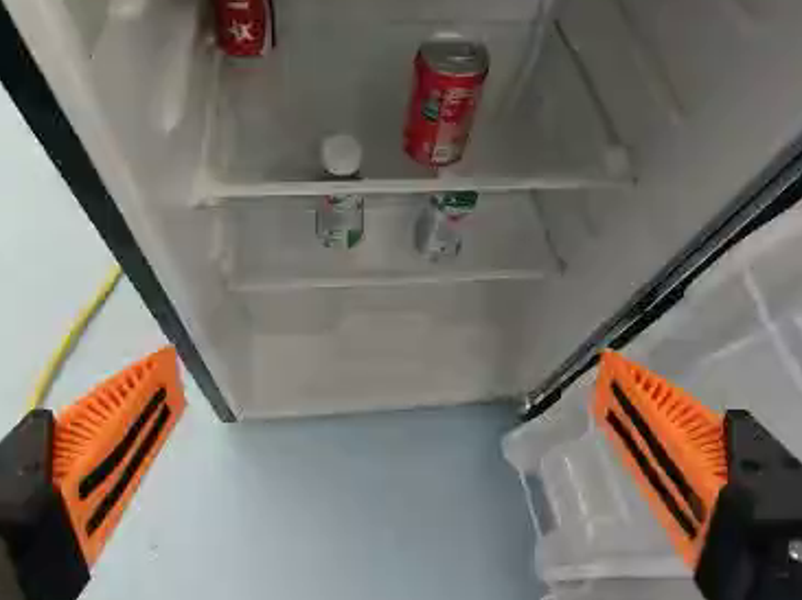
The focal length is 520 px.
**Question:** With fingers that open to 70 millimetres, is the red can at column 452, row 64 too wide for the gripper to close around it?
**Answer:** No

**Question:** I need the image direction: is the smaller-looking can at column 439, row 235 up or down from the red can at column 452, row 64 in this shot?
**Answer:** Down

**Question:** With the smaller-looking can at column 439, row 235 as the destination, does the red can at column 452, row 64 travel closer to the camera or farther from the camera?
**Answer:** Farther

